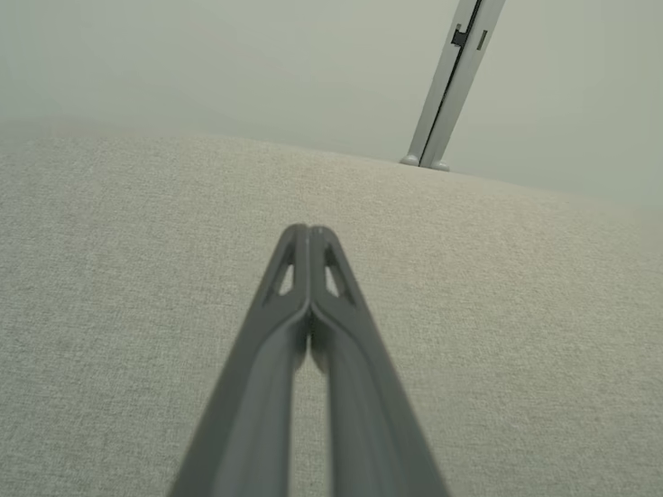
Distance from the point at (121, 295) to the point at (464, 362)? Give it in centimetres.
roughly 22.6 cm

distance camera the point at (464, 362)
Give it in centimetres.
roughly 30.0 cm

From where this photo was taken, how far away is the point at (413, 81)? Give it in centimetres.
roughly 82.8 cm

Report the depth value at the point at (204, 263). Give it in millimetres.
roughly 312 mm

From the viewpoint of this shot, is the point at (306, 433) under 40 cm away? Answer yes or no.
yes

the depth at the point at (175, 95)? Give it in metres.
roughly 0.809 m

